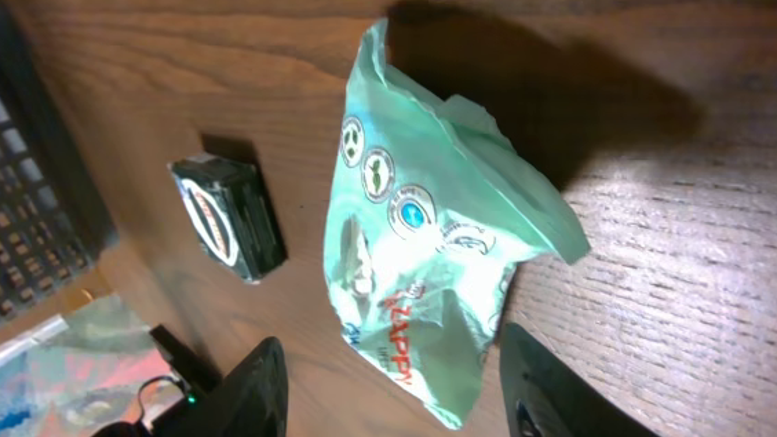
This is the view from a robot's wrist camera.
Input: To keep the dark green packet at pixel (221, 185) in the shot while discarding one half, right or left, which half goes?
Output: right
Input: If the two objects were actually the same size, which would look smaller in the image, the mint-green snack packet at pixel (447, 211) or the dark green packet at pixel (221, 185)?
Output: the dark green packet
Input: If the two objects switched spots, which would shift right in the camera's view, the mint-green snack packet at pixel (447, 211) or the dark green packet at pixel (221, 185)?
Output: the dark green packet
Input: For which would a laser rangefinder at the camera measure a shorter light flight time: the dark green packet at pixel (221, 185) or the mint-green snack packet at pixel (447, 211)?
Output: the mint-green snack packet
